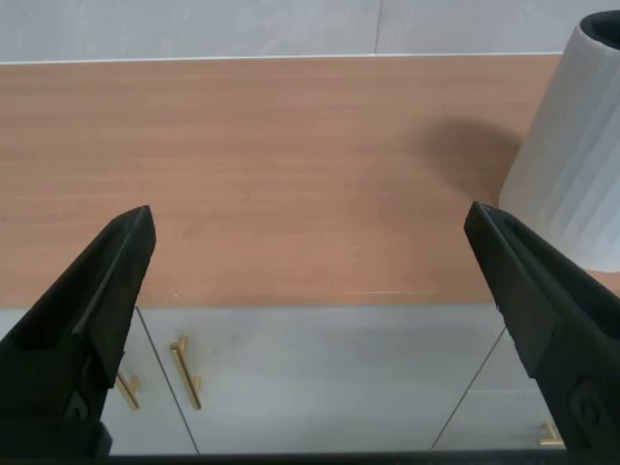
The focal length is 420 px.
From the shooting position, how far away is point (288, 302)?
15.02 inches

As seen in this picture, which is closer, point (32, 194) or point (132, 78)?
point (32, 194)

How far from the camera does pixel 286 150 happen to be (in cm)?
56.2

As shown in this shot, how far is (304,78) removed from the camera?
732 millimetres

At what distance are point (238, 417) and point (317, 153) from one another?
387mm

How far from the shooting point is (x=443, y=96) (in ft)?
2.28

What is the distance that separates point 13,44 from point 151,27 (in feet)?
0.90

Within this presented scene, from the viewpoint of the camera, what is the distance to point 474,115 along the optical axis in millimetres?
650

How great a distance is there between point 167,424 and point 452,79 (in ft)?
2.40

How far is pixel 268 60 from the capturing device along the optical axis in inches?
31.05

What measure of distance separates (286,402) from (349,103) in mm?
454

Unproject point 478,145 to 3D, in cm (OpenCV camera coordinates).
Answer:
(22.9, -11.9, 58.5)

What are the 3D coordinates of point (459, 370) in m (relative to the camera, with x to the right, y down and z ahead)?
(0.176, 0.164, 0.503)

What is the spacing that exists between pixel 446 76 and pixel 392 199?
0.38m

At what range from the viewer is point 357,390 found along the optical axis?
53.2 cm

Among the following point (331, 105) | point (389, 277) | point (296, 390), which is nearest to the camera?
point (389, 277)

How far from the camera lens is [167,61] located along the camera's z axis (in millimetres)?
783

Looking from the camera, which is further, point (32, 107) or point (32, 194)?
point (32, 107)

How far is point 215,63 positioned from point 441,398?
0.68m

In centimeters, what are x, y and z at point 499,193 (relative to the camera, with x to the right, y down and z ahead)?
(22.3, -4.7, 50.9)

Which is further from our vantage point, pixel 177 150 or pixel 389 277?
pixel 177 150

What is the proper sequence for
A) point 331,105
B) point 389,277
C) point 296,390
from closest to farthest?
point 389,277 < point 296,390 < point 331,105

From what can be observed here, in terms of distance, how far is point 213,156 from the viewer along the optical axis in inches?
21.59
